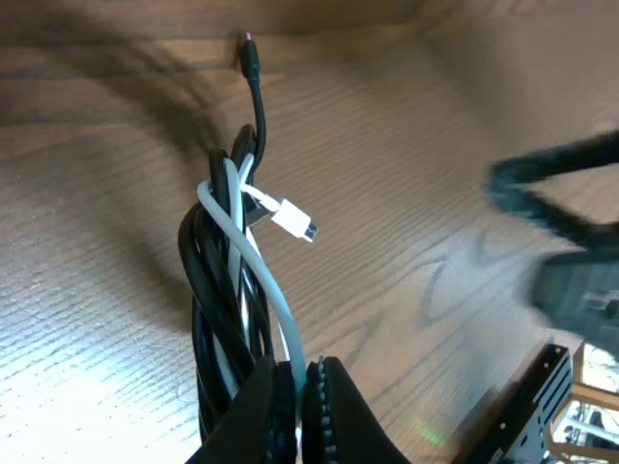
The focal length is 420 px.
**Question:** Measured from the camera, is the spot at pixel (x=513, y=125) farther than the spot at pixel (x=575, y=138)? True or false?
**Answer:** False.

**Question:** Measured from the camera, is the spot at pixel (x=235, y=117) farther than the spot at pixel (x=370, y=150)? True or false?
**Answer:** False.

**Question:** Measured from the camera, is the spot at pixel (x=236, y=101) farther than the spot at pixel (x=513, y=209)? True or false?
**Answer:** True.

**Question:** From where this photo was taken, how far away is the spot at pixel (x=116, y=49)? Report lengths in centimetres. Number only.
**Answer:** 18.8

